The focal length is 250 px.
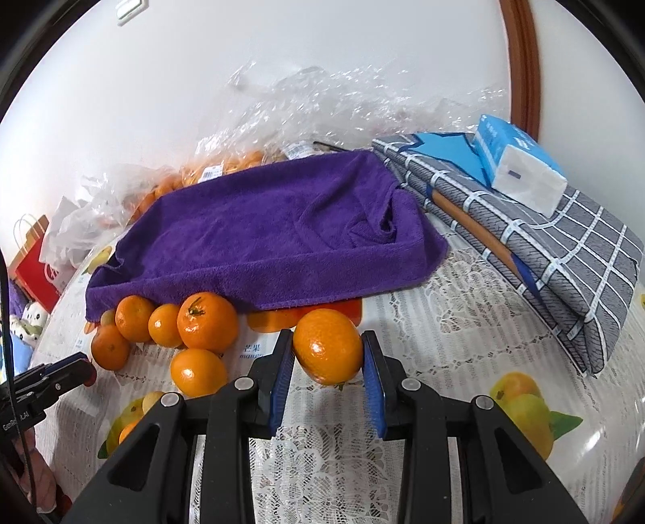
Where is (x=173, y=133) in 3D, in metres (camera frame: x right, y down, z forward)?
(-0.328, -0.299, 0.389)

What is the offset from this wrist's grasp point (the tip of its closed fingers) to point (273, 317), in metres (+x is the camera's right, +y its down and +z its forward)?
(-0.039, -0.005, 0.042)

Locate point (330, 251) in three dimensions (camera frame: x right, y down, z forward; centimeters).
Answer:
(0.2, -1.4, 15.4)

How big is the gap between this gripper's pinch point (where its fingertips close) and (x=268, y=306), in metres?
0.059

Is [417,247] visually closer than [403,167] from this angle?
Yes

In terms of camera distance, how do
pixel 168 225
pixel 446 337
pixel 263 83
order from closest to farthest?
pixel 446 337
pixel 168 225
pixel 263 83

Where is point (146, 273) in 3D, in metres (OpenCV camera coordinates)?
(-0.208, -0.001, 0.230)

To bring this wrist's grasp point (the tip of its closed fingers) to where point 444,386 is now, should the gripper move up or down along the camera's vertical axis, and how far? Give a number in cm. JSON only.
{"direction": "down", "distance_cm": 2.6}

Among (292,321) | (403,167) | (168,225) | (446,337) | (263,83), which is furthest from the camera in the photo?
(263,83)

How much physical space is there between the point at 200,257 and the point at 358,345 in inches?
7.75

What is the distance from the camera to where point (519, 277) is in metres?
0.140

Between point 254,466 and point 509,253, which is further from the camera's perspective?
point 509,253

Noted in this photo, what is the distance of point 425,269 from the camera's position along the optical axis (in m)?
0.162

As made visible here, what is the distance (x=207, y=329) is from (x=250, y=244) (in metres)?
0.113

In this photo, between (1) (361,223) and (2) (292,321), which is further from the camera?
(1) (361,223)

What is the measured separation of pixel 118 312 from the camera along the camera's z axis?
0.488 feet

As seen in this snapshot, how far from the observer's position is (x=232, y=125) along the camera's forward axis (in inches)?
15.05

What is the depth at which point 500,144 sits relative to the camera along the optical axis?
0.601ft

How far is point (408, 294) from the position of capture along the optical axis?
167mm

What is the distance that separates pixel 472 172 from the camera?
227 millimetres

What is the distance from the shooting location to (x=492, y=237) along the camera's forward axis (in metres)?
0.157

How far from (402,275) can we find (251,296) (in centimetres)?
10.3

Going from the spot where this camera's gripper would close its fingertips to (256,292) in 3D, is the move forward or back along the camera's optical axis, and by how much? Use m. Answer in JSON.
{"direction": "forward", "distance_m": 0.034}

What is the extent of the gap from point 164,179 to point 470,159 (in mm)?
527

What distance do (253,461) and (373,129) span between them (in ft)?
1.439

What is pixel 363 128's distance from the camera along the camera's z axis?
0.356 m
